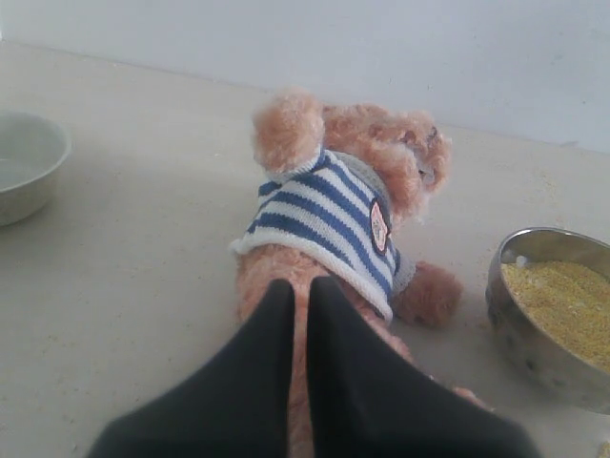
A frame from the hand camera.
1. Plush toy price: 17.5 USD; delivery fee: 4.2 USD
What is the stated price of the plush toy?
17.5 USD
2. Which of the surface at x=316, y=60 and the surface at x=80, y=288 is the camera farther from?
surface at x=316, y=60
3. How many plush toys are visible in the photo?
There is one plush toy.
4. am i right that the point at x=24, y=167 is further from camera than the point at x=561, y=297
Reply YES or NO.
YES
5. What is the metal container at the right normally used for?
It is normally used for holding food or ingredients.
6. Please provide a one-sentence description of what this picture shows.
A pinkish plush toy in a striped top lies on a pale surface between a whitish bowl and a metal bowl of yellowish grains, with a dark gripper in the foreground.
